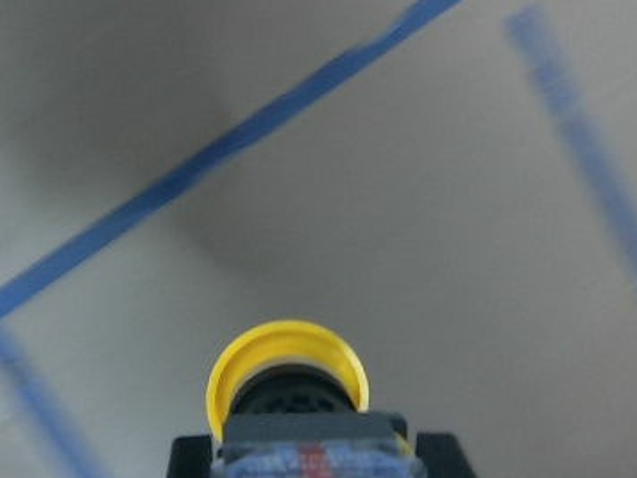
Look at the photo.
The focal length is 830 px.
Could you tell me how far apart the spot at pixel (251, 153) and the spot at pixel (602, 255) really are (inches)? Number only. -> 6.4
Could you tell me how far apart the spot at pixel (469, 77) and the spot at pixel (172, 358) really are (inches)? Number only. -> 6.6
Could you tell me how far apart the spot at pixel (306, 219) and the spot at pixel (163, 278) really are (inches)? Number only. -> 2.4
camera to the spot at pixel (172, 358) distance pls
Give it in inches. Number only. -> 12.9
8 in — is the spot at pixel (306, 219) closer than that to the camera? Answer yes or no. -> No
